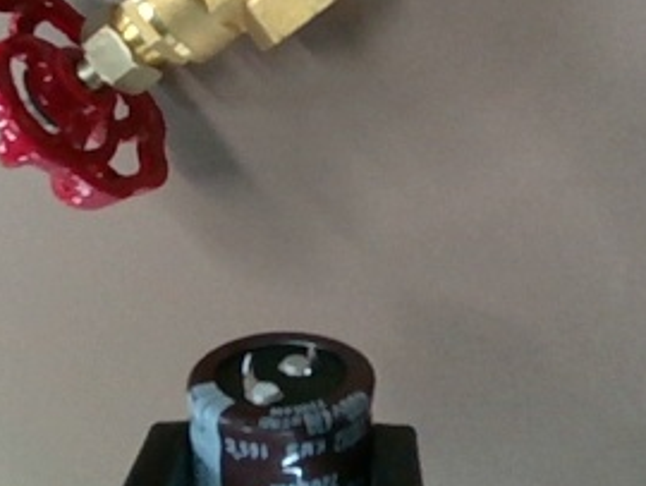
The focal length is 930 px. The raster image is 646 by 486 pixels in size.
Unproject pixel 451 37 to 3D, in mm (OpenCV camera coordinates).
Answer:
(25, -40, 176)

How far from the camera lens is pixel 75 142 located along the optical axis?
6.97 inches

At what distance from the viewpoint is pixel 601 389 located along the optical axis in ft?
0.67

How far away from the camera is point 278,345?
164mm

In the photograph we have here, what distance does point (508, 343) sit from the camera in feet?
0.68

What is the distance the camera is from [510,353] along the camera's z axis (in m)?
0.21

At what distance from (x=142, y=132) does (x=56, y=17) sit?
1.14 inches

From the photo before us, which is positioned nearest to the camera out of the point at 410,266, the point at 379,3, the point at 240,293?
the point at 379,3

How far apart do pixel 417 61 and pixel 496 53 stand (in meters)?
0.02

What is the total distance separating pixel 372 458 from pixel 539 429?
78mm

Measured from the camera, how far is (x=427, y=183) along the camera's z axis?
194 mm

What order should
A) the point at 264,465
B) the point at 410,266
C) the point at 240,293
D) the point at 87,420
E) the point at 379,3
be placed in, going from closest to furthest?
1. the point at 264,465
2. the point at 379,3
3. the point at 410,266
4. the point at 240,293
5. the point at 87,420

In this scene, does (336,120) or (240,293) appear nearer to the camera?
(336,120)

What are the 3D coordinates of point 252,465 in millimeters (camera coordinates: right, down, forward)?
(-11, 34, 145)

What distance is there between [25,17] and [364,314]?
100 millimetres

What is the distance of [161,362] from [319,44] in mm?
108

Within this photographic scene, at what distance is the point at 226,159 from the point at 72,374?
0.315 ft

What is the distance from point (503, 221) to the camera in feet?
0.63

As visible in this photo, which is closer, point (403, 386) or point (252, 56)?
point (252, 56)

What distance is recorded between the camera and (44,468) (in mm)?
300

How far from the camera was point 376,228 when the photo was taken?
0.20 metres

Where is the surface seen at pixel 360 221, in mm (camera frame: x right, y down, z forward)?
(8, -5, 206)

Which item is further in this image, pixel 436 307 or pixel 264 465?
pixel 436 307
